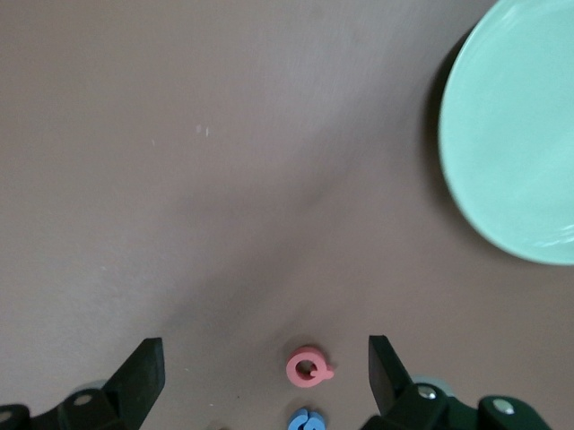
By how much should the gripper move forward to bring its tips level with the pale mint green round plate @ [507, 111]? Something like 9.6 cm.
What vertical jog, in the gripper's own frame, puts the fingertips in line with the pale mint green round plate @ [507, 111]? It's 12.5 cm up.
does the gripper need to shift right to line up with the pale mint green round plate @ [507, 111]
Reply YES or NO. YES.
